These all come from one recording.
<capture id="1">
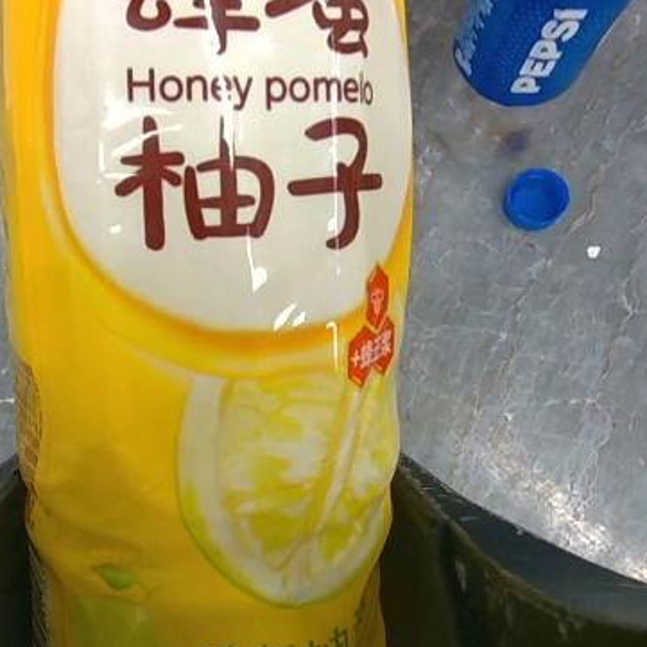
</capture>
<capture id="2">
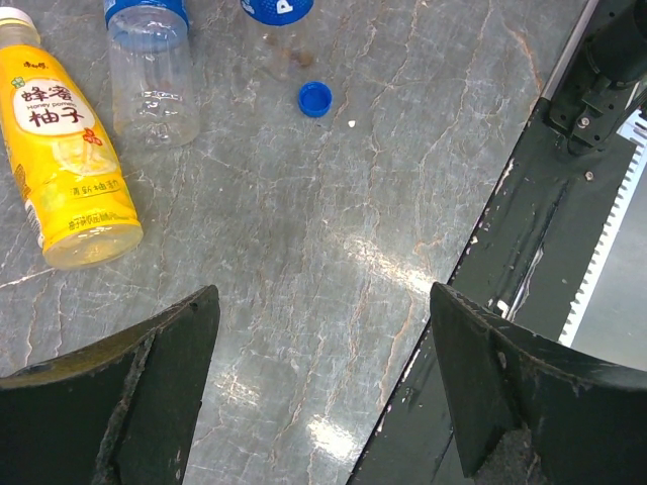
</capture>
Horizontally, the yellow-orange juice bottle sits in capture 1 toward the left.
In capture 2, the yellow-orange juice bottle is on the left.
